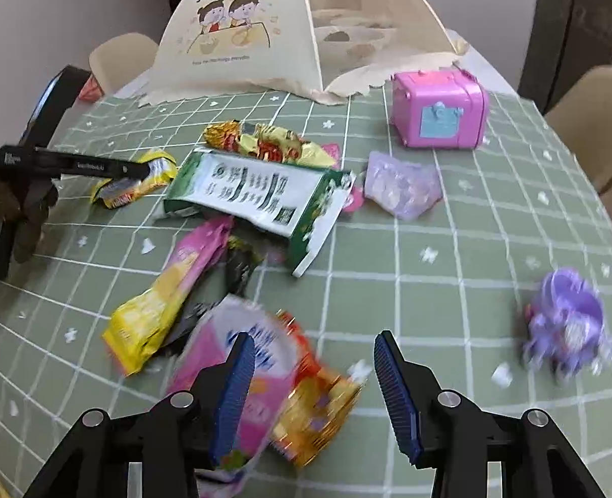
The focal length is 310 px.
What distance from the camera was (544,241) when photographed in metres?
0.229

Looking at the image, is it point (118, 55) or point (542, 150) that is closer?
point (542, 150)

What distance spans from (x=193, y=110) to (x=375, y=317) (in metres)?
0.410

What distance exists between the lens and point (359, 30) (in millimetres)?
500

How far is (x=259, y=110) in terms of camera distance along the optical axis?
39.7 centimetres

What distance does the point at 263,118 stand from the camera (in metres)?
0.381

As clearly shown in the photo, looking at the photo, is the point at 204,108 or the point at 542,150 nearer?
the point at 542,150

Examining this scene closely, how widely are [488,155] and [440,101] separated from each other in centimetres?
10.0

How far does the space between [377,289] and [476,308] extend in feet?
0.246

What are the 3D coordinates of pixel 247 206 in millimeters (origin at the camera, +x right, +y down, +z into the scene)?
(-44, -32, 234)

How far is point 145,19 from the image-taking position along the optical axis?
203.4 centimetres

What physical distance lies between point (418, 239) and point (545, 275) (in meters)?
0.120

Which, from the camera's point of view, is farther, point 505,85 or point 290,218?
point 505,85

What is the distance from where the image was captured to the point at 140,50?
3.035 ft

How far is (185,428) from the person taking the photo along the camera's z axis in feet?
0.203

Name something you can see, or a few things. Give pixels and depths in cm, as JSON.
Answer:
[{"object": "pink toy box", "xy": [440, 110], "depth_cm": 26.8}, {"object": "lilac bag", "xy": [402, 186], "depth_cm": 27.7}, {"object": "purple toy carriage", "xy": [566, 327], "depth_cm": 13.0}, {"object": "gold foil bag", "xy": [263, 140], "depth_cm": 30.7}, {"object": "orange foil wrapper", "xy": [319, 408], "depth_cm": 15.5}, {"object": "pink packet", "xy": [266, 406], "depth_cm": 14.0}]

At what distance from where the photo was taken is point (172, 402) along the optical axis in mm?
69

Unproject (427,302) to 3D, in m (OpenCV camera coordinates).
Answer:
(0.085, 0.037, 0.206)
